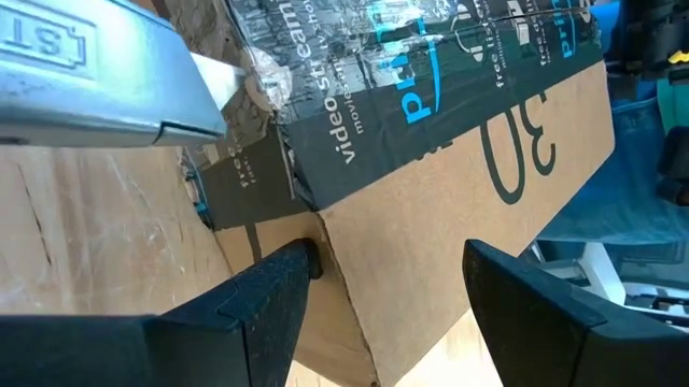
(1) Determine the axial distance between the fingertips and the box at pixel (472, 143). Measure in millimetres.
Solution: 55 millimetres.
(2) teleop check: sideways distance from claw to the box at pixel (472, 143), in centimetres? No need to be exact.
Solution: Right: 4 centimetres.
